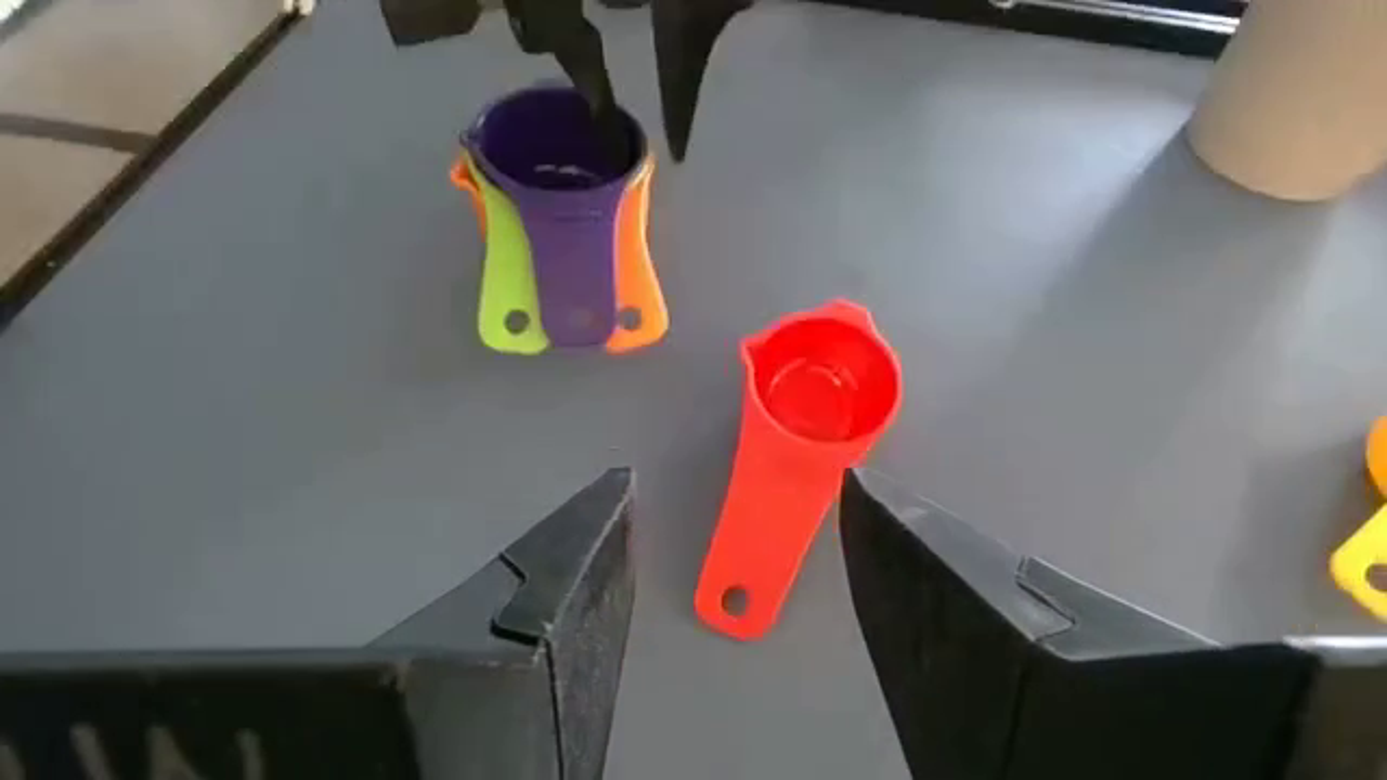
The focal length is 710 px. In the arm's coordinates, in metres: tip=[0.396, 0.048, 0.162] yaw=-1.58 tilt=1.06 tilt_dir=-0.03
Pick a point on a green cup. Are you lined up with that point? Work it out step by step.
Green cup: at (510, 278)
Going straight down, the gripper lands at: (701, 760)
Offset right in the picture ~ -0.085 m
Offset up in the picture ~ 0.176 m
Picture right, in the arm's axes = (cos(yaw), sin(yaw)) = (cos(-1.58), sin(-1.58)) = (-0.009, -1.000)
Picture up, in the arm's axes = (-sin(yaw), cos(yaw)) = (1.000, -0.009)
Move = offset right * picture right + offset up * picture up = -0.085 * (-0.009, -1.000) + 0.176 * (1.000, -0.009) = (0.177, 0.083) m
New position = tip + move = (0.396, 0.048) + (0.177, 0.083) = (0.573, 0.131) m
Distance to move = sqrt(0.177**2 + 0.083**2) = 0.195 m
Lined up (within 0.02 m)? 0.195 >= 0.02, so no
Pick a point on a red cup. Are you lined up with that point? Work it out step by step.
Red cup: at (796, 443)
Going straight down, the gripper lands at: (701, 760)
Offset right in the picture ~ 0.035 m
Offset up in the picture ~ 0.105 m
Picture right, in the arm's axes = (cos(yaw), sin(yaw)) = (cos(-1.58), sin(-1.58)) = (-0.009, -1.000)
Picture up, in the arm's axes = (-sin(yaw), cos(yaw)) = (1.000, -0.009)
Move = offset right * picture right + offset up * picture up = 0.035 * (-0.009, -1.000) + 0.105 * (1.000, -0.009) = (0.105, -0.036) m
New position = tip + move = (0.396, 0.048) + (0.105, -0.036) = (0.501, 0.012) m
Distance to move = sqrt(0.105**2 + (-0.036)**2) = 0.111 m
Lined up (within 0.02 m)? 0.111 >= 0.02, so no
